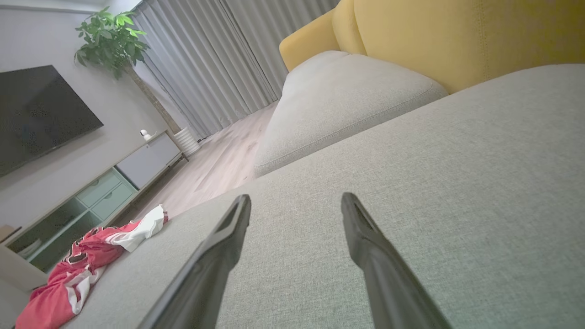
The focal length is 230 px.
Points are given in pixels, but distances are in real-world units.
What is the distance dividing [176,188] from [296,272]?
2.318 meters

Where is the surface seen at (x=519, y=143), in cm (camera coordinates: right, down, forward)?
(22.1, -3.9, 21.0)

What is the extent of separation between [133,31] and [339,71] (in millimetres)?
3054

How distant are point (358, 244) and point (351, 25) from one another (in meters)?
1.700

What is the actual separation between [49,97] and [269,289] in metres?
2.994

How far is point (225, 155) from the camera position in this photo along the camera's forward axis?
2.350 metres

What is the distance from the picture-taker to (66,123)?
2.046 meters

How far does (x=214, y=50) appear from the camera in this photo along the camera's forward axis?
10.891 feet

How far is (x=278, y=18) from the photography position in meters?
3.068

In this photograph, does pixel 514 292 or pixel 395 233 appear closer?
pixel 514 292

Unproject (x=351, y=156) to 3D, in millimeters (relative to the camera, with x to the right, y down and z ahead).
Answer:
(89, -40, 339)

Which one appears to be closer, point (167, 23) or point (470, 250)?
point (470, 250)

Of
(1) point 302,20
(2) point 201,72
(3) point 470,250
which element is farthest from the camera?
(2) point 201,72

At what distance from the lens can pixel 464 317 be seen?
0.133 m

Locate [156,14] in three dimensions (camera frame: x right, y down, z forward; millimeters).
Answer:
(-1949, -2400, 3102)

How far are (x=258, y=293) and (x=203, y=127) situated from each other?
13.723 ft

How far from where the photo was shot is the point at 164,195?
2.246 metres

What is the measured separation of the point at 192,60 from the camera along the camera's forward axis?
3.401 metres

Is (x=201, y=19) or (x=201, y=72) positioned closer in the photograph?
(x=201, y=19)

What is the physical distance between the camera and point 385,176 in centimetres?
26.2

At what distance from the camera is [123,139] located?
2.656 m

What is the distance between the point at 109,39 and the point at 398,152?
3525 mm

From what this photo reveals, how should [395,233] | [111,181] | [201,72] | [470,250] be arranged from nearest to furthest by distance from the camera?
1. [470,250]
2. [395,233]
3. [111,181]
4. [201,72]
